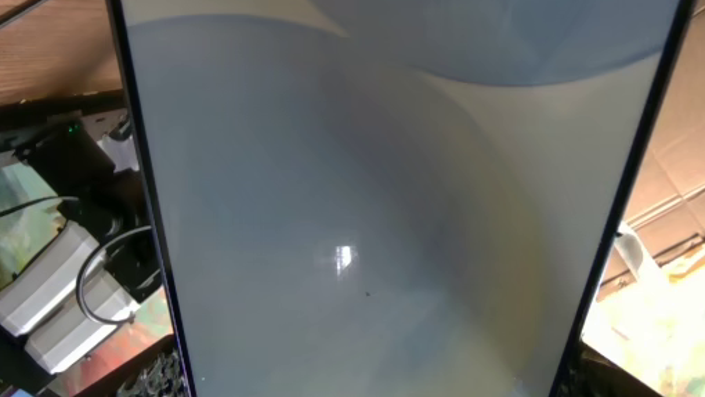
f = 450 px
Prompt: Quick one: depth of the surface at column 31, row 93?
Response: 444 mm

Prompt: How far does the surface at column 436, row 198 lie from the point of view of this shot?
Response: 71 mm

Prompt: Between the surface at column 221, row 47 and the phone at pixel column 393, row 198, how far is it?
Response: 33 mm

Prompt: What is the distance between the camera and the phone at pixel column 393, row 198?
Response: 72 mm

Prompt: Along the viewing direction, how far away is the surface at column 574, row 180?
Response: 68 mm

Prompt: Distance of the surface at column 304, row 270 from the lens?
Response: 78 mm

